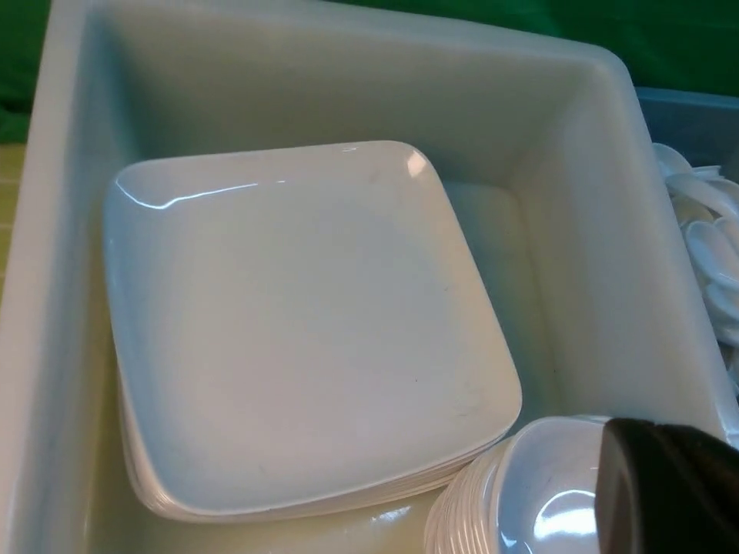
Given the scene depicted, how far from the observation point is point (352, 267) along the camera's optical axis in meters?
0.469

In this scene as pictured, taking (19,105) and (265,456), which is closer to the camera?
(265,456)

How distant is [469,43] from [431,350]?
0.220m

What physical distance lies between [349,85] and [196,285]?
0.183m

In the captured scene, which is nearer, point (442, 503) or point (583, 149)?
point (442, 503)

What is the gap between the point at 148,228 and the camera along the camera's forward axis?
1.443 ft

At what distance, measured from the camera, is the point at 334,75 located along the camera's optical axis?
19.48 inches

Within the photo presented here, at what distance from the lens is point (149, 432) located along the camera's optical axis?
0.376 m

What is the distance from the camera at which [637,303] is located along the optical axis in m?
0.455

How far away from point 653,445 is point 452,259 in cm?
38.2

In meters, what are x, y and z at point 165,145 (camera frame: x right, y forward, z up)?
(-0.152, 0.527, 0.098)

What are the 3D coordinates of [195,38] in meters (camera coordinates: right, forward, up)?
(-0.113, 0.462, 0.156)

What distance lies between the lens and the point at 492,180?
61.4 cm

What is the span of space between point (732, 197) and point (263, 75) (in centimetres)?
44.0

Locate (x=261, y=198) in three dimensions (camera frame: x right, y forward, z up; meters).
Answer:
(-0.073, 0.477, 0.054)

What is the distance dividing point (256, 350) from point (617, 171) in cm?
27.7

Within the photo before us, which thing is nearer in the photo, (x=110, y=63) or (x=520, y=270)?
(x=110, y=63)

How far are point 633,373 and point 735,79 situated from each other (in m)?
0.313

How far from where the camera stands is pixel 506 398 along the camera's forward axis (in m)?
0.433

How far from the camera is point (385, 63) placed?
19.39 inches

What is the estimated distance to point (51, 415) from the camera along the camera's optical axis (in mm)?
332
